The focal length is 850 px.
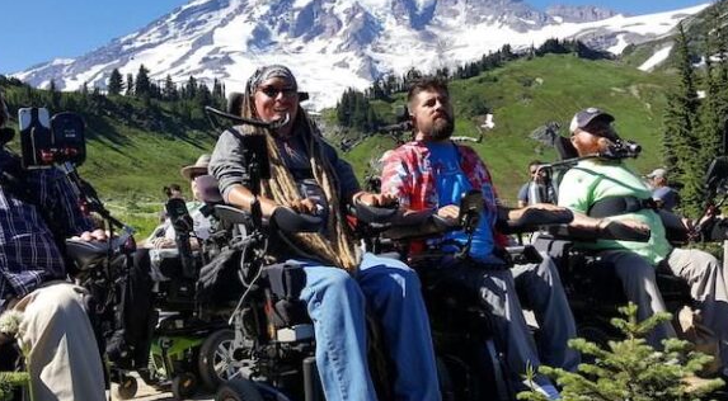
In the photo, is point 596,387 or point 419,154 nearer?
point 596,387

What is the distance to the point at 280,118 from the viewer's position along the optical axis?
4.44 m

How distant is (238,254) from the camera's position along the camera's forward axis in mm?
4184

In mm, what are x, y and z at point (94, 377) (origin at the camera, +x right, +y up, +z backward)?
(-1012, -666, -3186)

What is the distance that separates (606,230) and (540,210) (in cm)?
66

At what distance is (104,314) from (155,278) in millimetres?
1837

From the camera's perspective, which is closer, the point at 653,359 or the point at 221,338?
the point at 653,359

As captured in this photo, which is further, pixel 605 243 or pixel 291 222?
pixel 605 243

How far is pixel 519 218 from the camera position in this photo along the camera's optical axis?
4.92m

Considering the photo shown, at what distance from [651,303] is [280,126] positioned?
2544 mm

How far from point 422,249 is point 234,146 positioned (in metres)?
1.28

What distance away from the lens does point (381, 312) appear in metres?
3.98

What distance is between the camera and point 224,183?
4268 millimetres

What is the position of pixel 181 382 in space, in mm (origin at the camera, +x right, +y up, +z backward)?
(-1336, -1330, -6215)

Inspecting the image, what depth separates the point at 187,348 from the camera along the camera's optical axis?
6381mm

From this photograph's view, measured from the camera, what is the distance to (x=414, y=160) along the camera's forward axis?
501cm

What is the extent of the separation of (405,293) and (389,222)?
441mm

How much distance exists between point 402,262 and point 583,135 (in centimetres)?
225

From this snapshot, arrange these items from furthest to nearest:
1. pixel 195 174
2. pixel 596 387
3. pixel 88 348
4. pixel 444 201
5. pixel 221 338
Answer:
pixel 195 174 > pixel 221 338 > pixel 444 201 > pixel 88 348 > pixel 596 387

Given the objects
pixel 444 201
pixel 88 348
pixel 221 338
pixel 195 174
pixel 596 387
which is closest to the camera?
pixel 596 387

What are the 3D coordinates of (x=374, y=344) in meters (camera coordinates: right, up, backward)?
(0.05, -0.66, -3.92)

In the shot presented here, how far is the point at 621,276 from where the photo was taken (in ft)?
17.7

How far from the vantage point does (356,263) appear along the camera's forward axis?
416 cm
